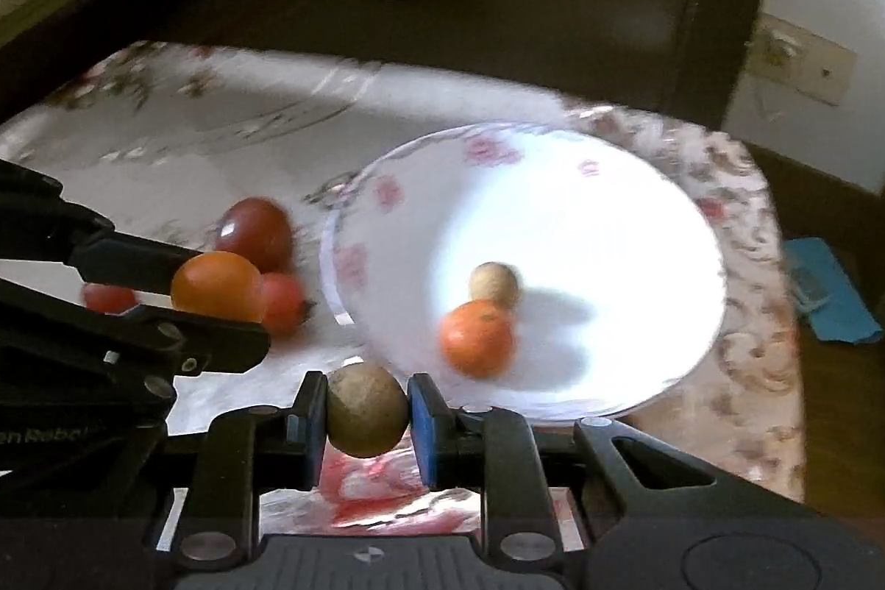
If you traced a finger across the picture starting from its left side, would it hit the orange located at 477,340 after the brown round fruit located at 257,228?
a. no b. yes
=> b.
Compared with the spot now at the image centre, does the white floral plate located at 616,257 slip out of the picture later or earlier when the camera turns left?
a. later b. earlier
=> b.
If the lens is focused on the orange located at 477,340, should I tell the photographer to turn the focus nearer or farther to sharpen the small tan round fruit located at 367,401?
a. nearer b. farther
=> a.
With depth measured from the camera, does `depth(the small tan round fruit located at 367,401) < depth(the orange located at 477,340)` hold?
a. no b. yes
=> b.
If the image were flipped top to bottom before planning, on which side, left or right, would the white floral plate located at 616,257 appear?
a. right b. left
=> a.
